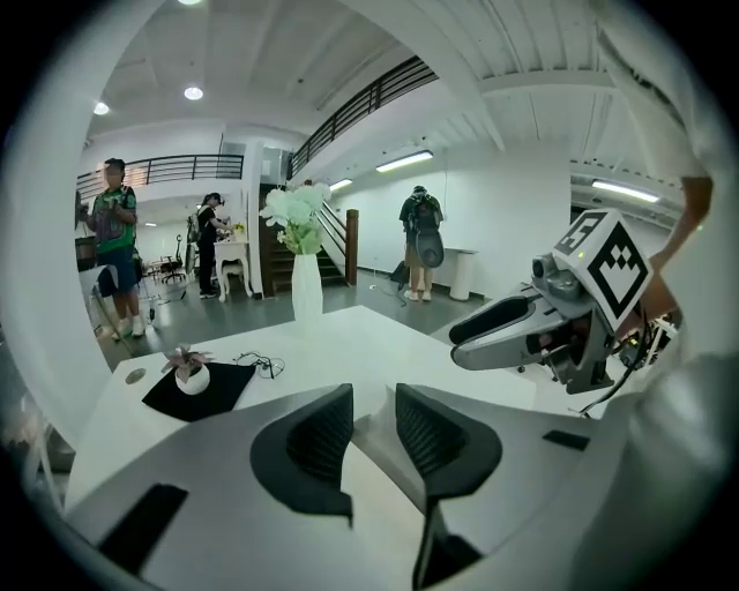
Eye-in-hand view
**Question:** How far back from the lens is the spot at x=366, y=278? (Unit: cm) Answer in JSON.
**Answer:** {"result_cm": 346.3}

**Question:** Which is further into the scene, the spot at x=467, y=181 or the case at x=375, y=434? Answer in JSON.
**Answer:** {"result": "spot at x=467, y=181"}

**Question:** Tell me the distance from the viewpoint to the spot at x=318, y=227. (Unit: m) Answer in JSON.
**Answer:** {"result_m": 0.340}

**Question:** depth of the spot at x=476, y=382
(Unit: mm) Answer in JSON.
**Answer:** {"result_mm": 287}

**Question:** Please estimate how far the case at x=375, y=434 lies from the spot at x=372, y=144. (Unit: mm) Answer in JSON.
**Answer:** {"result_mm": 3465}

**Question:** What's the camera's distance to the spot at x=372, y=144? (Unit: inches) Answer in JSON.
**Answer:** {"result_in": 92.1}

